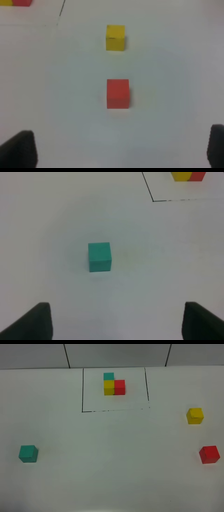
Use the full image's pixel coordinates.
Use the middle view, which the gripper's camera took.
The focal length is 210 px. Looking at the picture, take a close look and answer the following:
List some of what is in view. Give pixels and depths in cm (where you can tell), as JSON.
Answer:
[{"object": "teal cube", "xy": [99, 257], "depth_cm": 36.5}, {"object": "template", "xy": [188, 176]}]

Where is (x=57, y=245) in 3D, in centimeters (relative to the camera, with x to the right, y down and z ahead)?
(-10.7, -1.8, 42.0)

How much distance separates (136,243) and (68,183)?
0.235 metres

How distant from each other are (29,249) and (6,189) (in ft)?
0.629

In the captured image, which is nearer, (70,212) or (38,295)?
(38,295)

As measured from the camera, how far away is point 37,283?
370mm

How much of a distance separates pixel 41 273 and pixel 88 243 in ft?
0.327

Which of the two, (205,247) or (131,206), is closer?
(205,247)

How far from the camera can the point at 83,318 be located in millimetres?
341

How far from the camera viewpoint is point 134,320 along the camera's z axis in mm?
345

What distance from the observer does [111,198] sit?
0.508 meters

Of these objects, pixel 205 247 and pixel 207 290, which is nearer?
pixel 207 290

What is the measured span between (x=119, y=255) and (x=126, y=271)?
3.9 cm

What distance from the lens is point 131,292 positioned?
1.224 ft

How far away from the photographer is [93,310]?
1.146 feet

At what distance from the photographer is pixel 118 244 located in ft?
1.417

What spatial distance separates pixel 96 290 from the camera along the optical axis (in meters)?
0.370

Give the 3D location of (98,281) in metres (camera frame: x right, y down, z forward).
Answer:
(-0.024, 0.047, 0.381)
